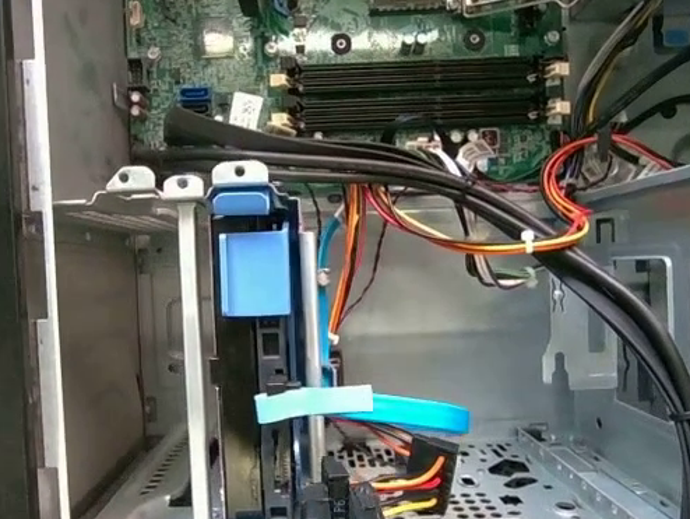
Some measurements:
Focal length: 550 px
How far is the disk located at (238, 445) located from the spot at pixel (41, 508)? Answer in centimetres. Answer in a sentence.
The 3D distance between the disk located at (238, 445) and the spot at pixel (41, 508) comes to 6.1 cm.
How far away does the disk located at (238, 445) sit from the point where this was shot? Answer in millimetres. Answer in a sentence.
The disk located at (238, 445) is at a depth of 173 mm.
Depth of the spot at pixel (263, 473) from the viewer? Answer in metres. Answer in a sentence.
In this image, the depth of the spot at pixel (263, 473) is roughly 0.175 m.
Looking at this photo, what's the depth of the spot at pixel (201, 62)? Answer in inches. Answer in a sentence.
From the viewpoint of this photo, the spot at pixel (201, 62) is 12.1 in away.
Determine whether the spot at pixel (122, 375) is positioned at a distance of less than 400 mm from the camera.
Yep
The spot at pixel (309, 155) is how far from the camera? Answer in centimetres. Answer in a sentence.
Measured from the camera, the spot at pixel (309, 155) is 24.3 cm away.
